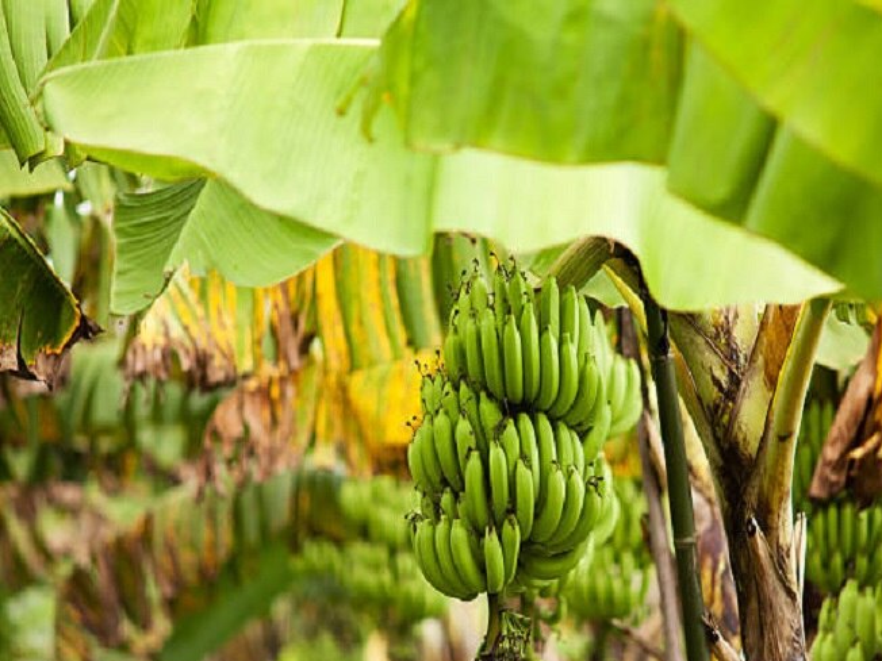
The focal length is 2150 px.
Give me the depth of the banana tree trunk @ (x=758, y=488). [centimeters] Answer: 371.4cm
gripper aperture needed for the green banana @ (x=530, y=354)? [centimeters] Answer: 3.2cm
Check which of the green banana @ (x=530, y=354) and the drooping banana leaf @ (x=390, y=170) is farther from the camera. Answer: The green banana
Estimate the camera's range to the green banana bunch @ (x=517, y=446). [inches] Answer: 140.4in
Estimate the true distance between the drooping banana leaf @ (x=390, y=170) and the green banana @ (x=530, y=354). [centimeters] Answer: 61.4cm
